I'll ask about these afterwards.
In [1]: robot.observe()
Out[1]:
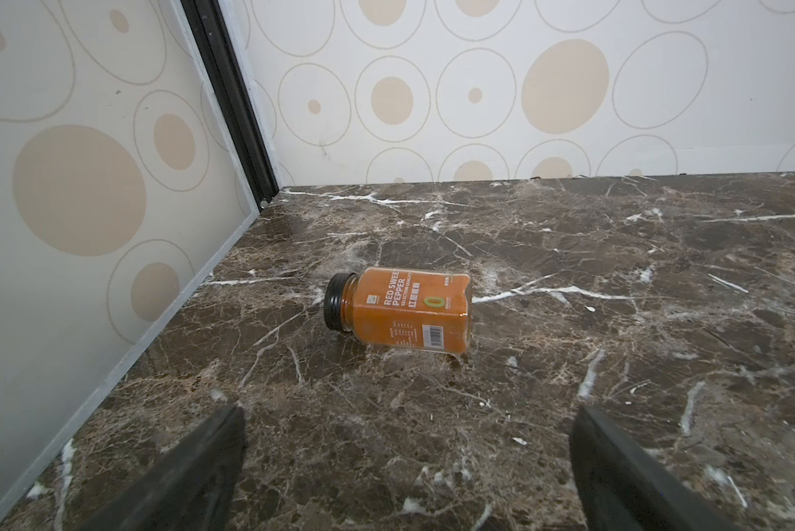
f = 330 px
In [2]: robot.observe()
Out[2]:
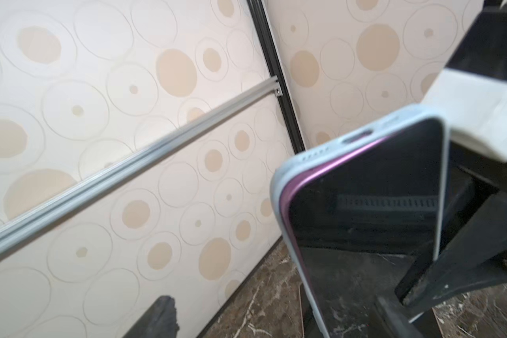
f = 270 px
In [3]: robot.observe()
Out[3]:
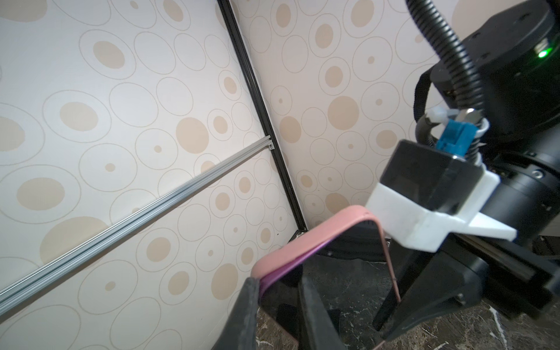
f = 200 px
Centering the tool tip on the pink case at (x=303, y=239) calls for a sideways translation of 0.5 in to the right.
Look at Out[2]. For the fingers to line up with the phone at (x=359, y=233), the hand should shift 1.5 in to the right.
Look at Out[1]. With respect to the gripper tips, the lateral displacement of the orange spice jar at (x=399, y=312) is 0.1 in to the left.
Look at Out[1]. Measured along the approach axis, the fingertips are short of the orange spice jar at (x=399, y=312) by 4.7 in.
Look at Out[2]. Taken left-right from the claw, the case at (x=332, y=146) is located 0.9 in to the right.
